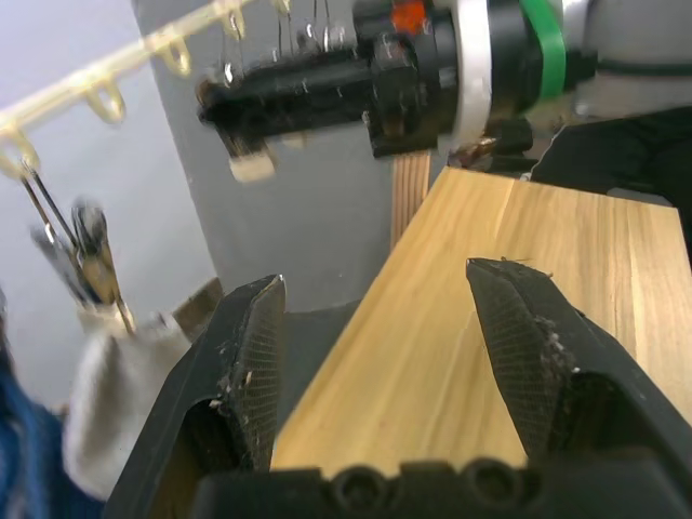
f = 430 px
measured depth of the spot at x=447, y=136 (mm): 170
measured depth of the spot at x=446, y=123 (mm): 164
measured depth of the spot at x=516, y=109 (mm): 162
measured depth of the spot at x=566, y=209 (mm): 504
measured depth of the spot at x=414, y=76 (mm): 147
